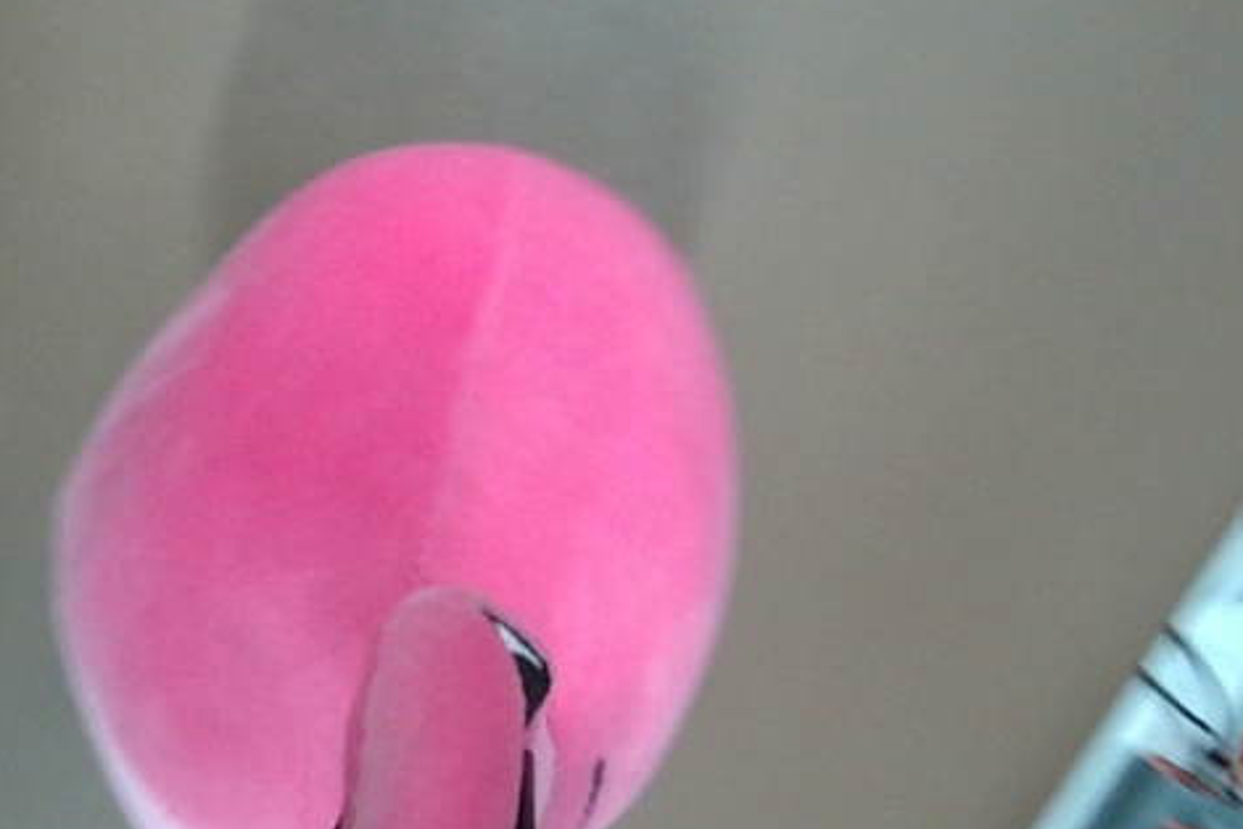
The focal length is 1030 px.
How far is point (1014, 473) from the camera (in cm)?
39.5
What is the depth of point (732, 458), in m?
0.379
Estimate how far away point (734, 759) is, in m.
0.428
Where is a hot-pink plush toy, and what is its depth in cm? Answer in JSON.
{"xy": [426, 439], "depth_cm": 16.4}
